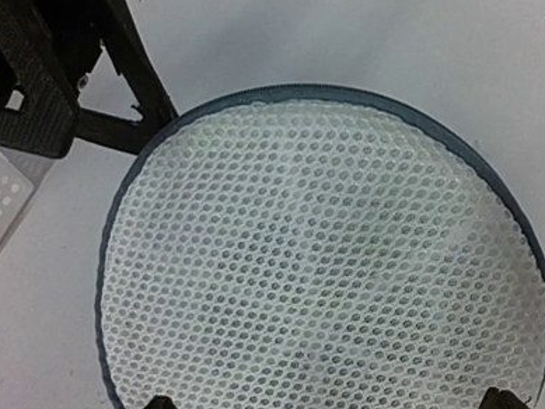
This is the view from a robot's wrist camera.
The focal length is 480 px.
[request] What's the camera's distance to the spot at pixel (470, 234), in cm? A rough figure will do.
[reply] 15 centimetres
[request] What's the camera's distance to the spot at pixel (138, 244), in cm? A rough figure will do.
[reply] 17 centimetres
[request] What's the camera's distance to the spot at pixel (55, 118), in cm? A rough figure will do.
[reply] 11 centimetres
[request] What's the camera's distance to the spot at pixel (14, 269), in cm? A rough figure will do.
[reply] 41 centimetres
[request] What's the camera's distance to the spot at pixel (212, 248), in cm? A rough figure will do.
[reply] 17 centimetres
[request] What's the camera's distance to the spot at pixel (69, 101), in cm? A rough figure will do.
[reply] 11 centimetres
